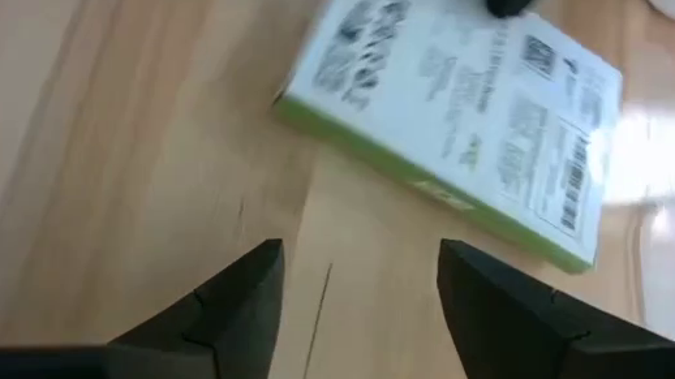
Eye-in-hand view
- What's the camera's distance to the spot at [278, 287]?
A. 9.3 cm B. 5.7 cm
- A
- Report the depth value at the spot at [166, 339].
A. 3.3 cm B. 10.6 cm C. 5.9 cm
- C
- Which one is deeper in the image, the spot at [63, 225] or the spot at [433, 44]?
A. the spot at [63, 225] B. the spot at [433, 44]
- B
